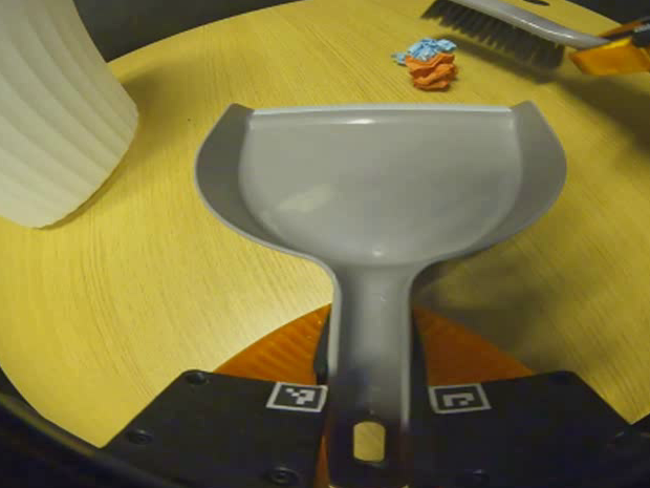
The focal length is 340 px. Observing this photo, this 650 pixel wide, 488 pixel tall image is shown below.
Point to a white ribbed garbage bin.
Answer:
(15, 99)

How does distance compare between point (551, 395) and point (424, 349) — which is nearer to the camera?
point (551, 395)

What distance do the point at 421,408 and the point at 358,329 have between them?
50mm

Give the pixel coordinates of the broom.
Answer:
(505, 23)

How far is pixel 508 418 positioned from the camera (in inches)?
2.37

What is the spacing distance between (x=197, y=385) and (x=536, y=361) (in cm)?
14.3

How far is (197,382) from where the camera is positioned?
8.5 cm

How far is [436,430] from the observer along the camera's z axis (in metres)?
0.06

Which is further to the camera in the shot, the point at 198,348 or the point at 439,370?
the point at 198,348

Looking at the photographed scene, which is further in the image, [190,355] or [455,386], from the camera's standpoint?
[190,355]

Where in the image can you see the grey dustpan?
[382,175]

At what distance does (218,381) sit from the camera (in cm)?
8.3

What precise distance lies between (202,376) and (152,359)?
10.4cm

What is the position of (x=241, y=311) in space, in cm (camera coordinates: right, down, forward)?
(-4.4, 4.1, 16.8)

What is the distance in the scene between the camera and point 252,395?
0.08 m

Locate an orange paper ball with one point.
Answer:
(433, 70)

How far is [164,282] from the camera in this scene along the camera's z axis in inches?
7.21

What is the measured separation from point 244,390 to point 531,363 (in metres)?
0.13

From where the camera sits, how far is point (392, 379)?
0.10 metres

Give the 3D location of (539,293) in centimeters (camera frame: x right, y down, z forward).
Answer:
(10.7, 3.3, 14.3)

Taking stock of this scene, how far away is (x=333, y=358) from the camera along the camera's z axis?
103 mm
